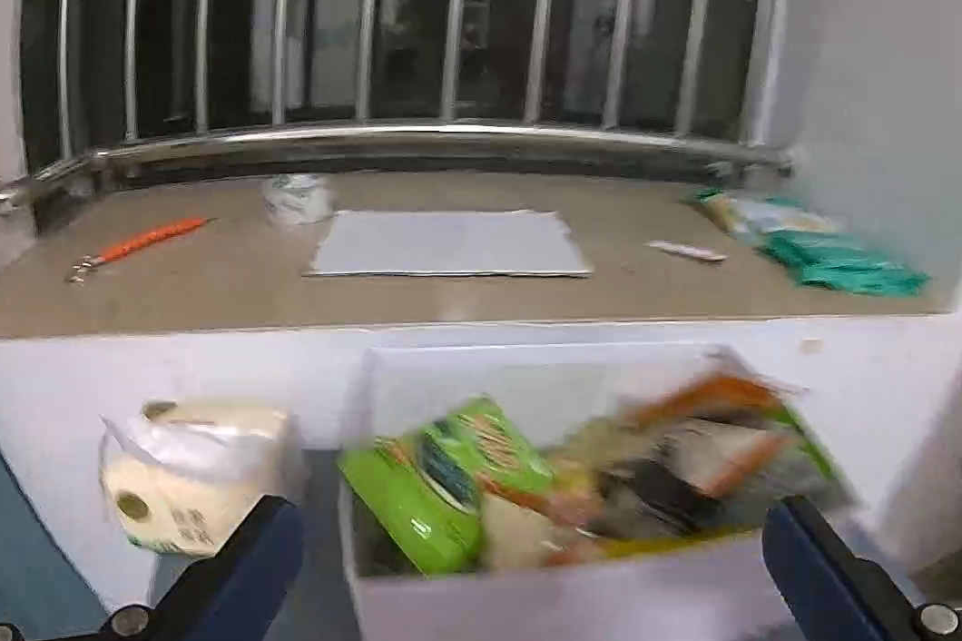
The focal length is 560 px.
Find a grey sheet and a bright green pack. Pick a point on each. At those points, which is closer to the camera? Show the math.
Grey sheet: pixel (449, 246), depth: about 57.2 cm
Bright green pack: pixel (449, 482), depth: about 29.1 cm
Depths: 29.1 < 57.2
Closer: bright green pack
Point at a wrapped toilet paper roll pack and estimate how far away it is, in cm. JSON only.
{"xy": [195, 473], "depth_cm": 29.6}
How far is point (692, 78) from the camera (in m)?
0.80
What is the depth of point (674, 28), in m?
0.81
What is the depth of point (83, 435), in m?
0.39
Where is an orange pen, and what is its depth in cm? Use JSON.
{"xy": [139, 244], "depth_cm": 51.4}
